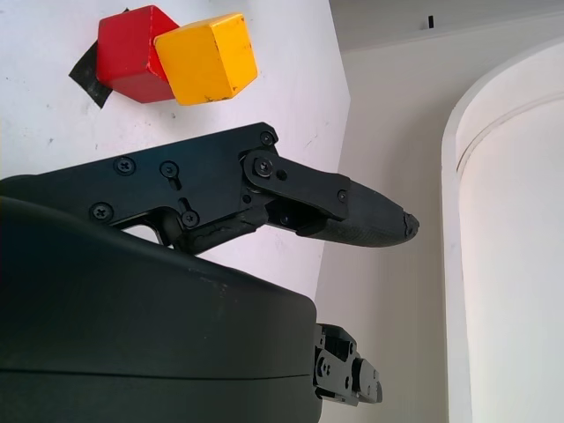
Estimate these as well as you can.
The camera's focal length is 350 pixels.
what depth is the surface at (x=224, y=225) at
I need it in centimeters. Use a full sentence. The surface at (x=224, y=225) lies at roughly 8.6cm from the camera.
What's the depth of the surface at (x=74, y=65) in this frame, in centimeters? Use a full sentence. Seen from the camera, the surface at (x=74, y=65) lies at a depth of 23.3cm.
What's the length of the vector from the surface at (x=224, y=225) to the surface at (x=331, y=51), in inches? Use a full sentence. Going straight from the surface at (x=224, y=225) to the surface at (x=331, y=51) covers 34.7in.
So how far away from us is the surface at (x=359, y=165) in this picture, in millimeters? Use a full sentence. The camera is separated from the surface at (x=359, y=165) by 926mm.
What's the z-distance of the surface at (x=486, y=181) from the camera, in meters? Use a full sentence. The surface at (x=486, y=181) has a depth from the camera of 0.780m.
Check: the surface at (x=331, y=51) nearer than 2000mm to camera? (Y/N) Y.
